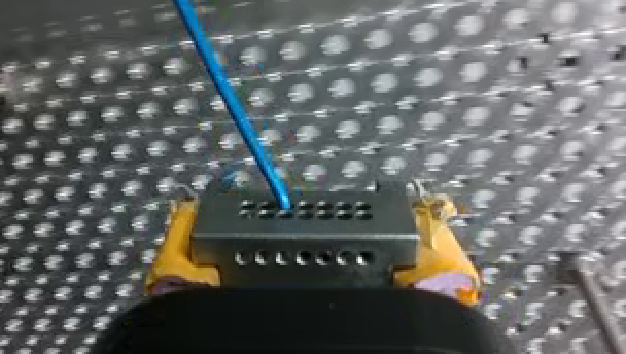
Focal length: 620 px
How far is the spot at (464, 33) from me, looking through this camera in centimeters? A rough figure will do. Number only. 28
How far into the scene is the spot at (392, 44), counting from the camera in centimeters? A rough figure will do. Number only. 29
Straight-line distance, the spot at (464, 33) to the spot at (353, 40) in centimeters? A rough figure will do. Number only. 5
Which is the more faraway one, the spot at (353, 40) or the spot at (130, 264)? spot at (130, 264)
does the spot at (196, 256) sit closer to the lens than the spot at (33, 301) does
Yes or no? Yes.
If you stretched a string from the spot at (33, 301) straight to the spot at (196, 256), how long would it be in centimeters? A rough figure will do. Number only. 29
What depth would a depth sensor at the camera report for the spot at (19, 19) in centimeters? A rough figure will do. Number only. 32
